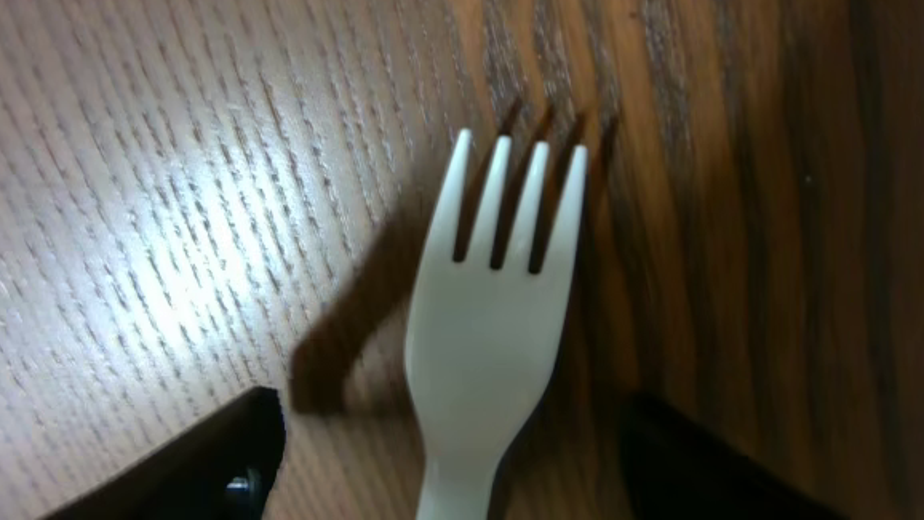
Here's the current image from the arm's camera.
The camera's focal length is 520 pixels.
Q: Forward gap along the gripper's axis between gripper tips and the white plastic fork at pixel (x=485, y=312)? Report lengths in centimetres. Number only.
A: 0.5
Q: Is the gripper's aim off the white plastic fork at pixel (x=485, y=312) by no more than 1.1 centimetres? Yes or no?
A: No
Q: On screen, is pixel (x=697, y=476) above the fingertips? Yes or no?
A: No
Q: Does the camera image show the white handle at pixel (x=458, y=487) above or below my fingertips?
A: Below
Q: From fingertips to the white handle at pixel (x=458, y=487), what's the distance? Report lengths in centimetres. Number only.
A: 1.6
